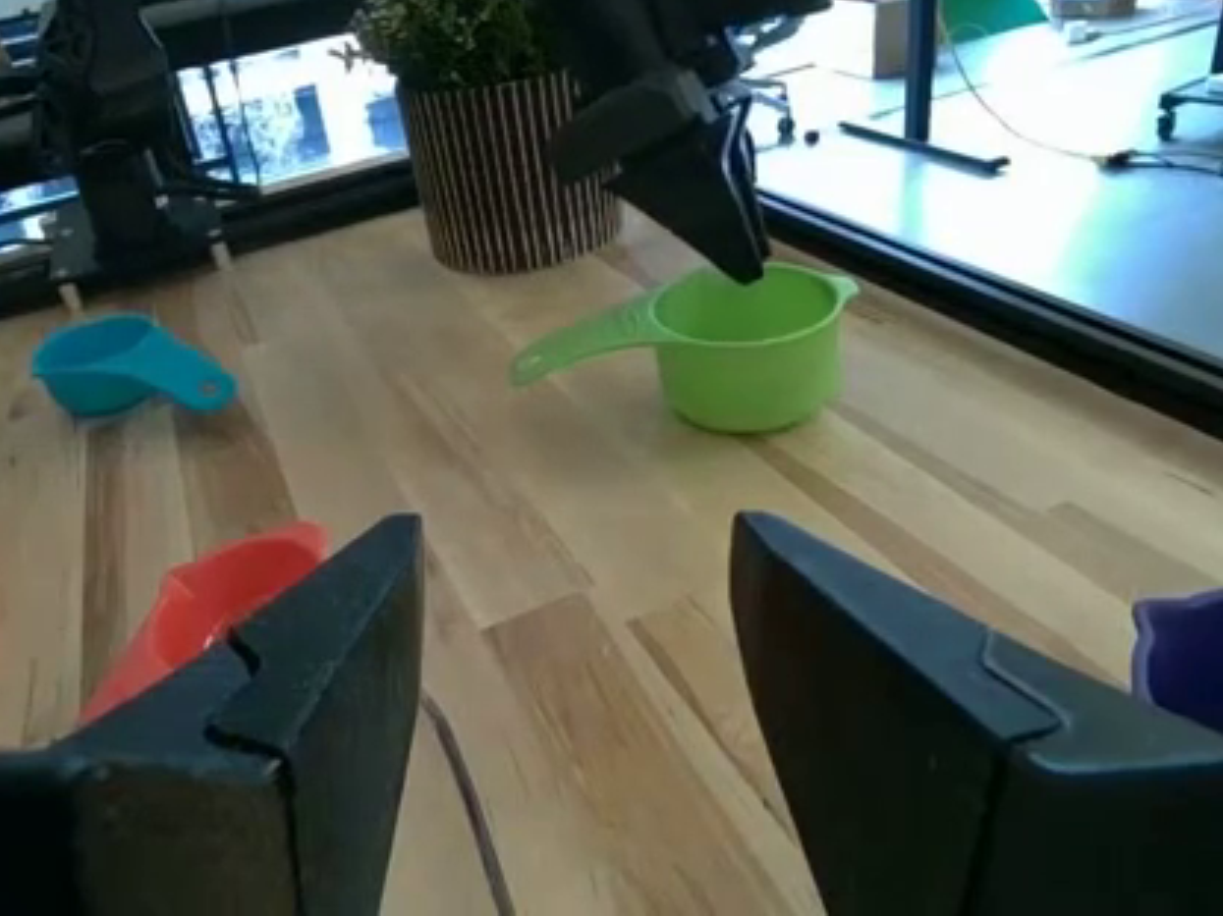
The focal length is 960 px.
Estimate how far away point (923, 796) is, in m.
0.068
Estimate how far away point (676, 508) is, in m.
0.366
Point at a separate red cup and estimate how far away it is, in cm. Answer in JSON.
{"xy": [240, 575], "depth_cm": 32.4}
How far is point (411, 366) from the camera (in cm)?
50.5
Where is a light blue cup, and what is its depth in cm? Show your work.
Location: (110, 360)
Opposite edges: (33, 370), (213, 360)
Apparent size = √((213 - 33)² + (370 - 360)²) = 180 px
Actual size ≈ 9.8 cm
Distance from the camera = focal length · actual size / apparent size = 960 · 9.8 / 180 = 52.3 cm
